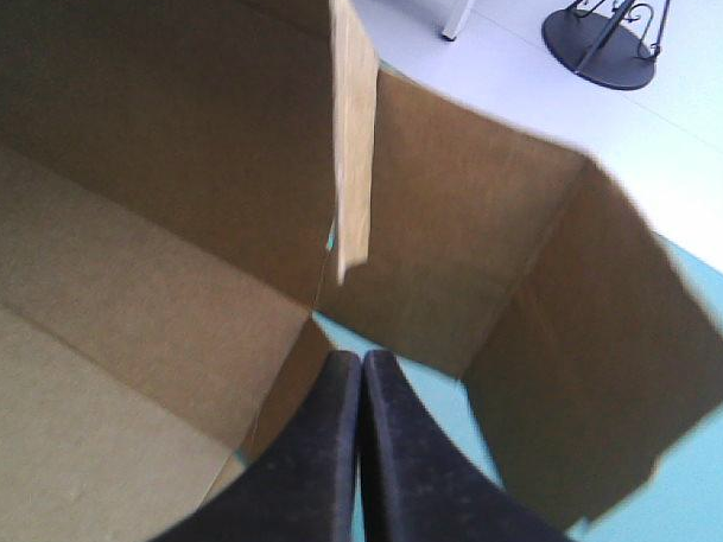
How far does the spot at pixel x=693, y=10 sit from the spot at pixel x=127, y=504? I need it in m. 3.254 meters
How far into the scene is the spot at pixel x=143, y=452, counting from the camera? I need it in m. 0.421 meters
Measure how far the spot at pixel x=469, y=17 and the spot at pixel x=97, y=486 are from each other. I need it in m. 2.292 meters
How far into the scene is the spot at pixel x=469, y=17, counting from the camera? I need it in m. 2.291 meters
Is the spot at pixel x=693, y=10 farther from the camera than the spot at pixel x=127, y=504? Yes
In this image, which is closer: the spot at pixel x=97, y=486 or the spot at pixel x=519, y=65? The spot at pixel x=97, y=486
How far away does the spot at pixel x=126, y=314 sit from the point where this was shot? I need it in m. 0.452 meters
